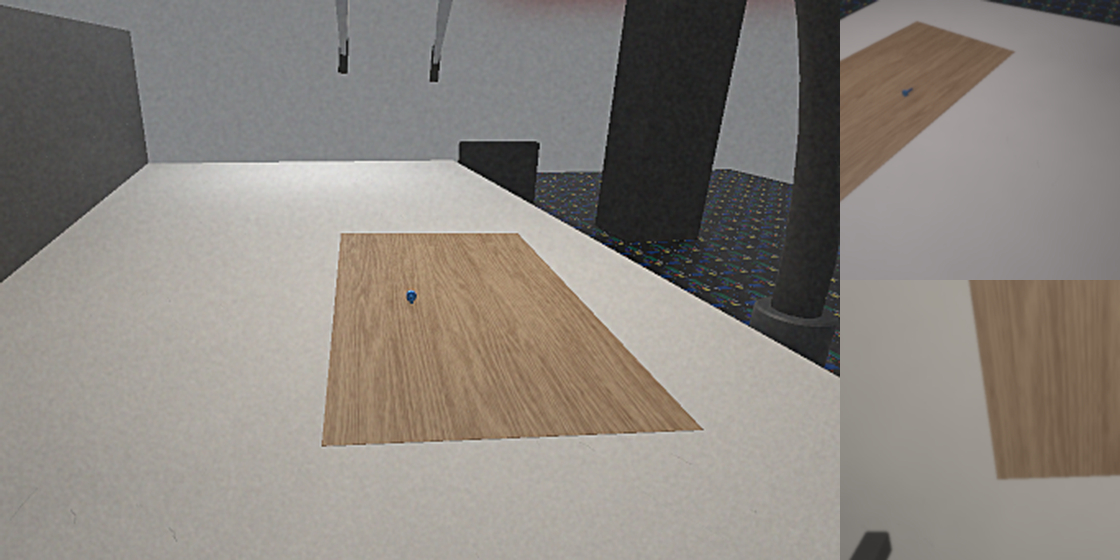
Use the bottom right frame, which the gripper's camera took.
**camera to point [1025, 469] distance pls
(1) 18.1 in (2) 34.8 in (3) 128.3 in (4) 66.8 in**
1

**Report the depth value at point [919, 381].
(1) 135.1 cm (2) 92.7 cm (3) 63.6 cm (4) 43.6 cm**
4

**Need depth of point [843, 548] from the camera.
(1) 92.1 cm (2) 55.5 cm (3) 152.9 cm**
2

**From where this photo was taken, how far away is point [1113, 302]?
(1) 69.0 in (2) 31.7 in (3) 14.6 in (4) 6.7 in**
3

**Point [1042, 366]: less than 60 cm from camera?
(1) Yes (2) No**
1

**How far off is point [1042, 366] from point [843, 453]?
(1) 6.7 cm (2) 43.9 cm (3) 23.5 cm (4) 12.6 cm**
3

